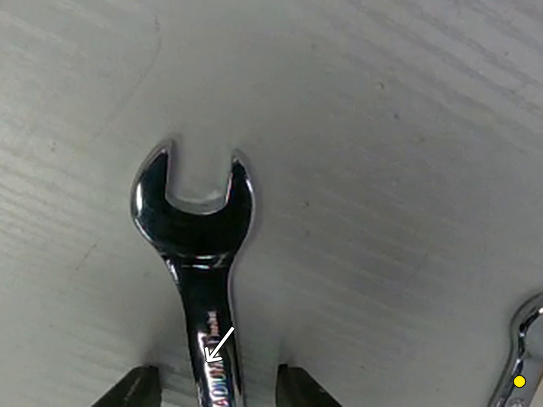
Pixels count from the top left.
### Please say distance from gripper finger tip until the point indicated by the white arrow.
0.008 metres

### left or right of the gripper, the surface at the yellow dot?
right

